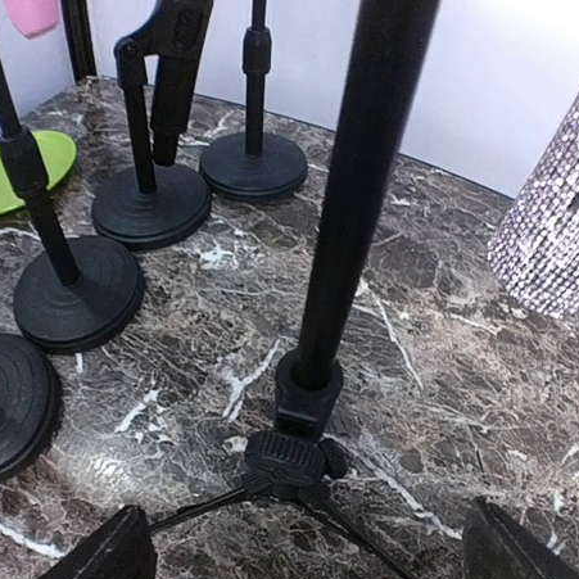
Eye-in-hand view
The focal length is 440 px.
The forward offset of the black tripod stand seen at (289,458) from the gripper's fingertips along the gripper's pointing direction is 2.0 centimetres.
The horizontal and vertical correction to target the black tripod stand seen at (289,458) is 0.5 centimetres left and 0.5 centimetres up.
